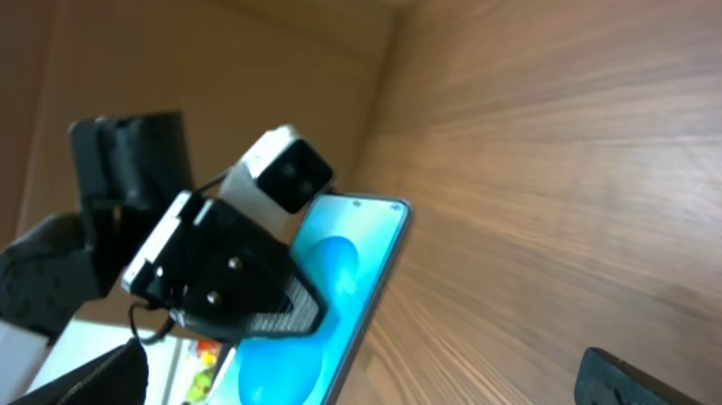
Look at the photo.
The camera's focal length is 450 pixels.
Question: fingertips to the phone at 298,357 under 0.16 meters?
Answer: Yes.

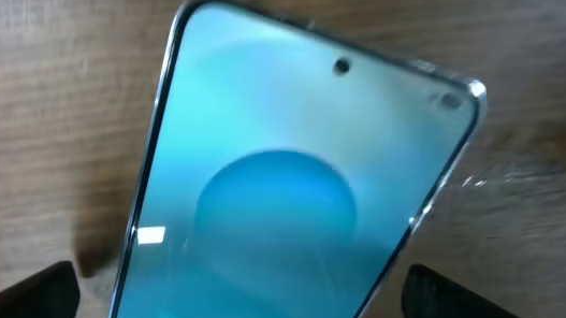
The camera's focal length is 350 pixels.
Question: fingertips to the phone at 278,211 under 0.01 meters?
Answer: No.

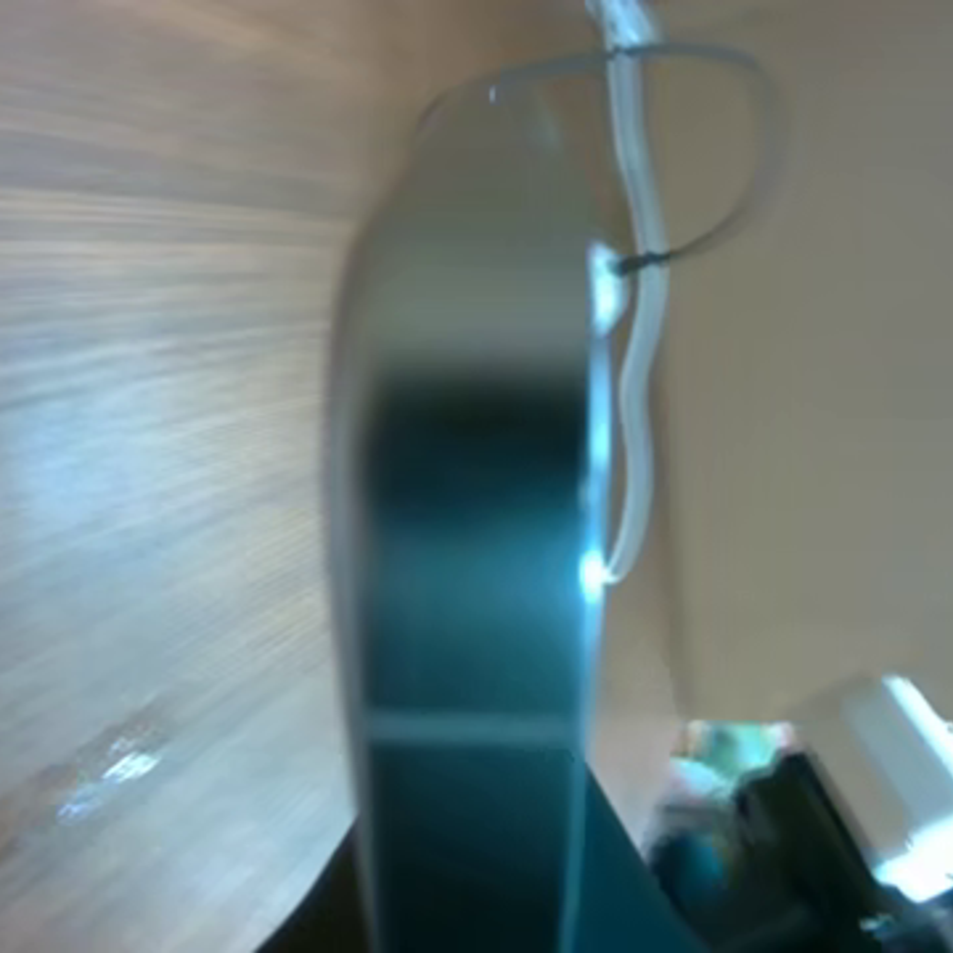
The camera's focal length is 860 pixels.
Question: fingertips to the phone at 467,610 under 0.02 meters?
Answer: No.

